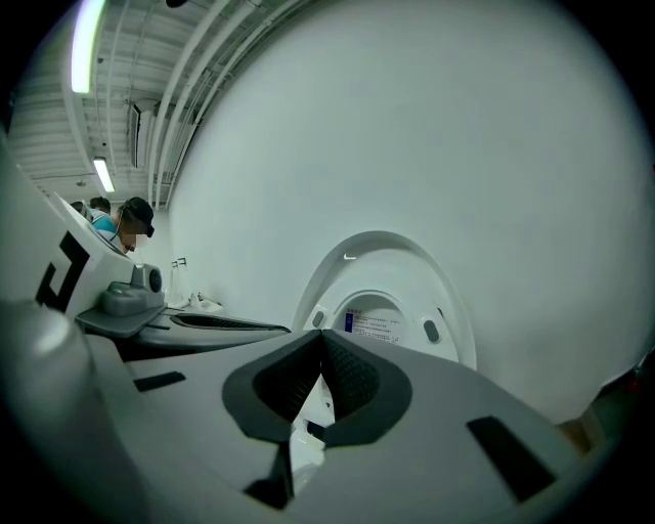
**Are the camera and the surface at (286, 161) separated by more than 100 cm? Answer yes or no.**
No.

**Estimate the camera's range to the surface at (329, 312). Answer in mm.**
378 mm.

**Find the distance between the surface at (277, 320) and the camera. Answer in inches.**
23.5 in.

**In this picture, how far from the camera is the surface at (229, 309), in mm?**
850 mm.

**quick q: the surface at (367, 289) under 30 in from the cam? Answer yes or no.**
Yes.

